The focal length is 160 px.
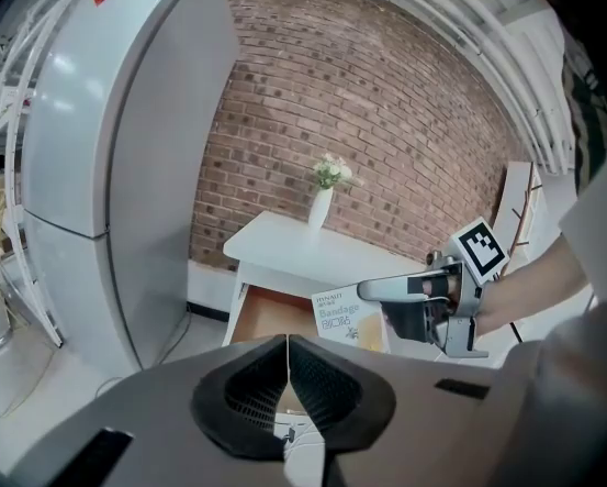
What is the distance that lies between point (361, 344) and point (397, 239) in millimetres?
982

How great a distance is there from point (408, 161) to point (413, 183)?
0.435ft

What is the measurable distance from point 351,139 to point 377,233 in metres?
0.545

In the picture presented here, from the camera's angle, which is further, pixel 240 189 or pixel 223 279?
pixel 223 279

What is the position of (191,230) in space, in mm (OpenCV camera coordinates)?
(-622, -82, 813)

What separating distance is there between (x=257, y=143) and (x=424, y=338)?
92.0 cm

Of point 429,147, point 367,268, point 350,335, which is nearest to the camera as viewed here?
point 350,335

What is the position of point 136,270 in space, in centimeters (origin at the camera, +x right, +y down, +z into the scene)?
(-53.0, 7.9, 37.9)

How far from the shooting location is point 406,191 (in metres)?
0.908

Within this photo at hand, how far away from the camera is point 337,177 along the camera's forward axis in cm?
66.5

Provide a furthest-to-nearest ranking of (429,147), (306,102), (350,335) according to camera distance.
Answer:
(429,147) → (306,102) → (350,335)

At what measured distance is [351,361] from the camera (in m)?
0.066

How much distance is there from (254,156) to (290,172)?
0.195 m

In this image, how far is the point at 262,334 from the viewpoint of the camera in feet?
1.322

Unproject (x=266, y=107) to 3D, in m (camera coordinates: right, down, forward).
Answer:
(-0.171, -0.676, 0.687)

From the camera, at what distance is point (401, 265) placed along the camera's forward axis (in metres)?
0.740

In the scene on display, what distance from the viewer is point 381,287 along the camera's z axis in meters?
0.184

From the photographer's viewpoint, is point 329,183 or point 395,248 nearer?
point 329,183

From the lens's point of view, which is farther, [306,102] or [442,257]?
[306,102]

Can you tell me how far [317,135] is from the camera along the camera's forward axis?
30.03 inches

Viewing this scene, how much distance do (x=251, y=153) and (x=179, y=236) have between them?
1.737 feet

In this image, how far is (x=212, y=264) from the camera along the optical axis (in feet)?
2.917

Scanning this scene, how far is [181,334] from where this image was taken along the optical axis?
74.6 centimetres
